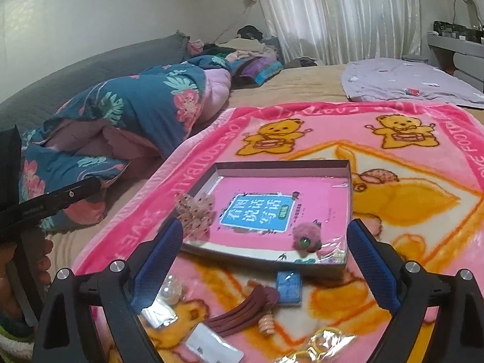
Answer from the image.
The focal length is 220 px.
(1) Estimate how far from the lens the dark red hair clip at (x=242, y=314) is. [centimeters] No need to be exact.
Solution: 21 cm.
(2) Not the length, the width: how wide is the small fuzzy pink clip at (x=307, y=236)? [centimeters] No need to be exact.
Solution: 4 cm.
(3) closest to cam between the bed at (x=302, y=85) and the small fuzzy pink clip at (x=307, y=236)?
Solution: The small fuzzy pink clip.
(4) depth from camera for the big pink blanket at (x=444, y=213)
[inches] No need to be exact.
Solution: 10 in.
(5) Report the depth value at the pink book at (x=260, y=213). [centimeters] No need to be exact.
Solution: 37 cm.
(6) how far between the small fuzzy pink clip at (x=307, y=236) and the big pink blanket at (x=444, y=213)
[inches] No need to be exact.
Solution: 9 in.
